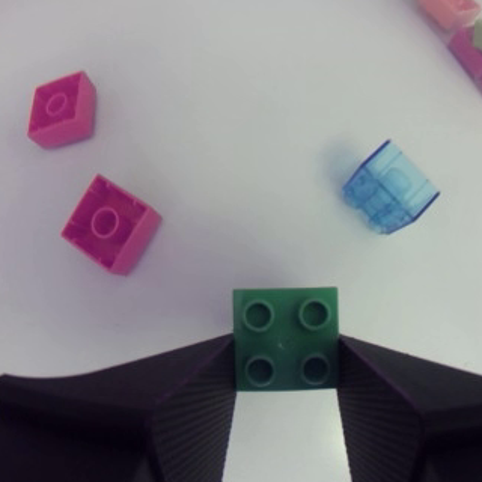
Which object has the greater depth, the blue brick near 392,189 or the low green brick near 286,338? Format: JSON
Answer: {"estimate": "blue brick"}
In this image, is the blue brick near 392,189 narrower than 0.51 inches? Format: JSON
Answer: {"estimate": false}
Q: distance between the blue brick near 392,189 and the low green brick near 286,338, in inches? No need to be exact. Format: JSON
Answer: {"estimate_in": 3}
